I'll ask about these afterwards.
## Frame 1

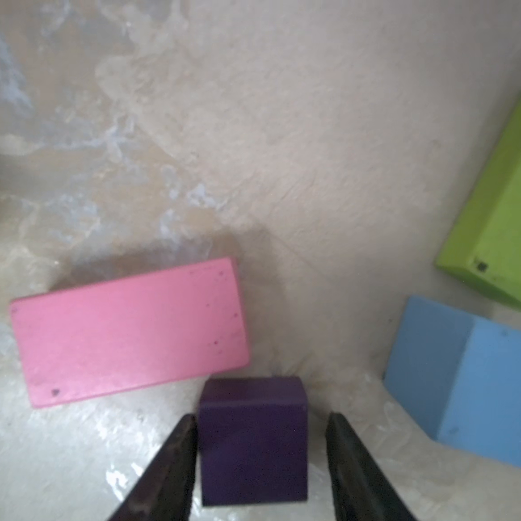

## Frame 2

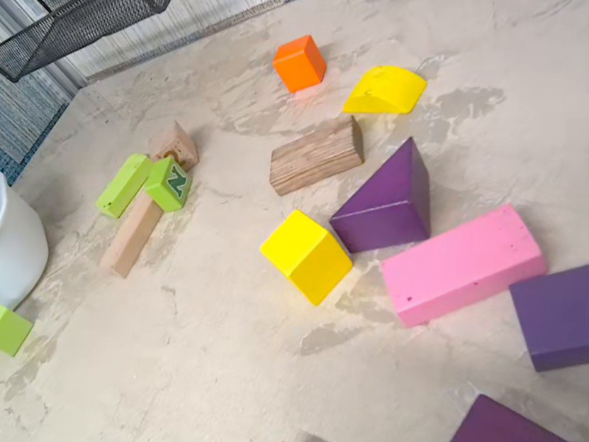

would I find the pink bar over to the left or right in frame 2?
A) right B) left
A
